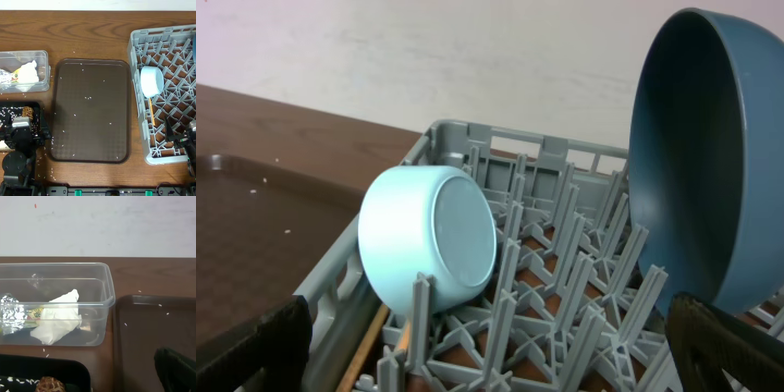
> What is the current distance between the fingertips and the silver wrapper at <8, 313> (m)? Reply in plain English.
Straight-line range from the fingertips to the silver wrapper at <8, 313>: 0.189 m.
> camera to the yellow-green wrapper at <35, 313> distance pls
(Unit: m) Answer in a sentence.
Relative to the camera, the yellow-green wrapper at <35, 313> sits at a depth of 0.257 m.
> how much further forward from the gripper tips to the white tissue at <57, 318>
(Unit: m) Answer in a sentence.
Ignoring sideways offset, the white tissue at <57, 318> is ahead of the fingertips along the approach axis by 0.148 m.
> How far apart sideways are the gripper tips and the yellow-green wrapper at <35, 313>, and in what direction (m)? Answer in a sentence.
The side offset from the fingertips to the yellow-green wrapper at <35, 313> works out to 0.053 m left.
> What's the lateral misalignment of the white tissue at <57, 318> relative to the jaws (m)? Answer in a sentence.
The lateral offset of the white tissue at <57, 318> from the gripper fingertips is 0.021 m left.
